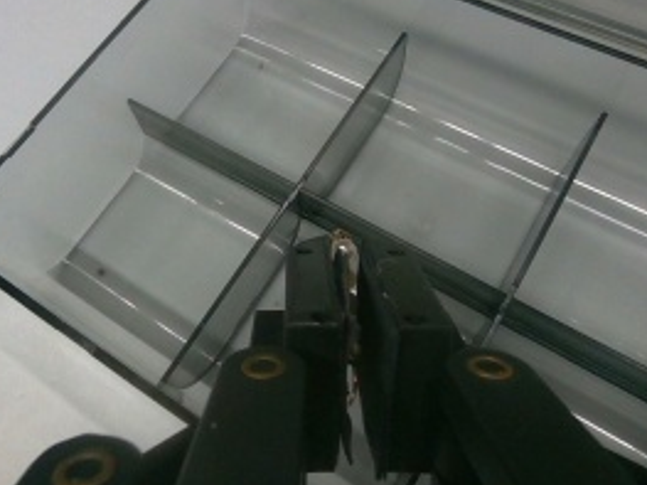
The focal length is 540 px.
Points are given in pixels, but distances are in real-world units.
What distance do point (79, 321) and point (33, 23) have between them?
0.125 m

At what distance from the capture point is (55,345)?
0.507 ft

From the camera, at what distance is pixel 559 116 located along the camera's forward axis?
174 millimetres

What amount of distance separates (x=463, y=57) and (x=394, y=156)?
1.76 inches

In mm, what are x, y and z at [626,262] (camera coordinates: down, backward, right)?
(6, -156, 85)

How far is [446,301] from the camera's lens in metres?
0.155

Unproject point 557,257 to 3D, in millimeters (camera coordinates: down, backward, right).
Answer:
(4, -157, 67)

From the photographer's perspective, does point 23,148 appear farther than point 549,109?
No

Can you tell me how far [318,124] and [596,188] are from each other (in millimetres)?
87

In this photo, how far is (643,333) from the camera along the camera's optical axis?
148mm

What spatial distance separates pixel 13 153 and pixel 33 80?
8.2 centimetres

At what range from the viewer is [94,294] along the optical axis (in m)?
0.159

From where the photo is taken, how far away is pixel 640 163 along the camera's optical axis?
0.167m

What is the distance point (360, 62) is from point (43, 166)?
0.108m

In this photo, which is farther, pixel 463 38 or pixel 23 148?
pixel 463 38

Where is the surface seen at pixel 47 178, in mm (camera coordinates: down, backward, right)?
(-17, -142, -75)

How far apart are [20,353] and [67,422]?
0.088 feet

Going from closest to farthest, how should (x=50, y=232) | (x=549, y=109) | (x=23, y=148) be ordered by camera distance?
1. (x=23, y=148)
2. (x=50, y=232)
3. (x=549, y=109)

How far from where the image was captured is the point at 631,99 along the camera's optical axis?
17.5 cm

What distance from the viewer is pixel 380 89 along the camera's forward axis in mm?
164

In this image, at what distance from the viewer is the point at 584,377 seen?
145mm

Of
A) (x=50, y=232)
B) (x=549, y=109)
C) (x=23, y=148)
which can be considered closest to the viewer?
(x=23, y=148)

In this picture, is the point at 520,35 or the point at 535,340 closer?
the point at 535,340
